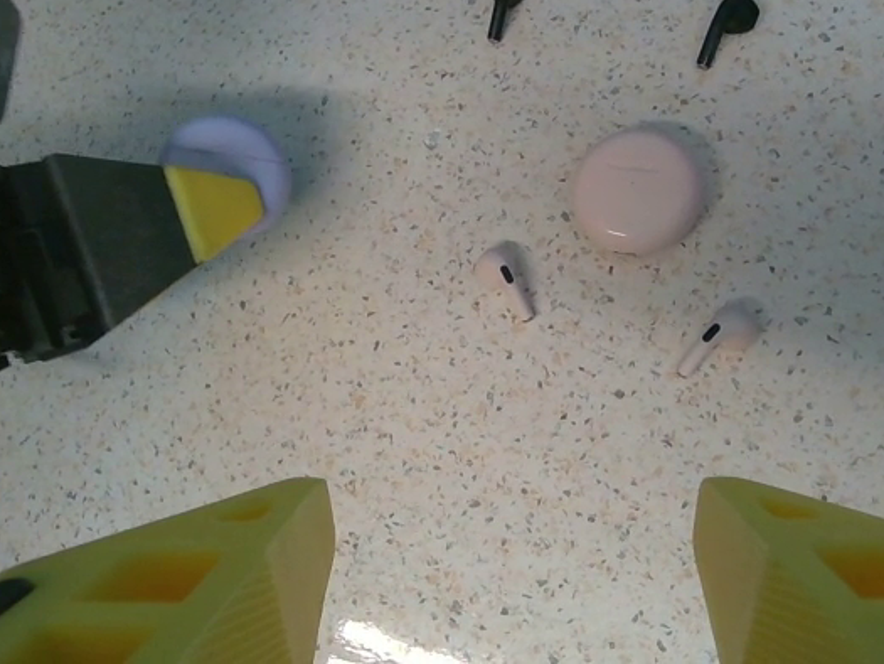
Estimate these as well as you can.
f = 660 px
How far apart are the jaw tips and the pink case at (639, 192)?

It's 17.1 cm.

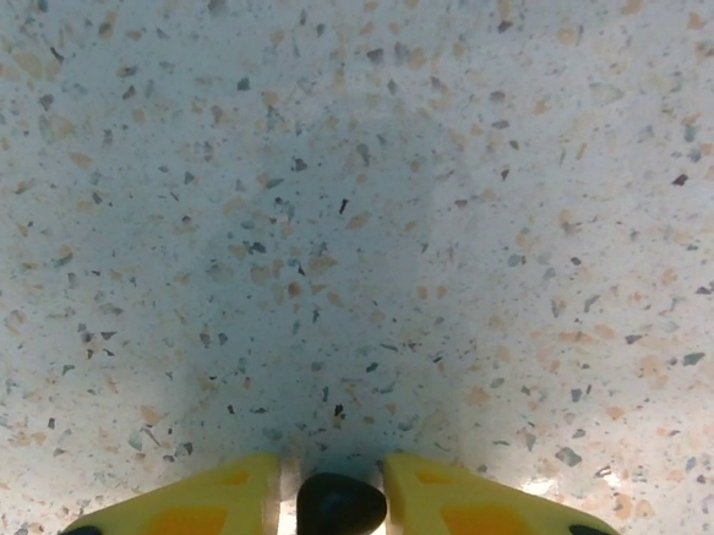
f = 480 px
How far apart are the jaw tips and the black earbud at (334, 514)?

It's 0.8 cm.

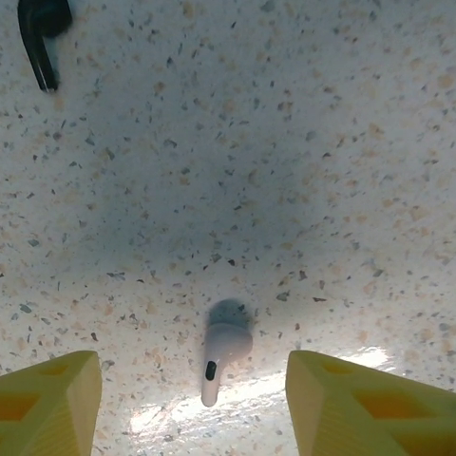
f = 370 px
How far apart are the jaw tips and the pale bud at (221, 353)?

It's 3.5 cm.

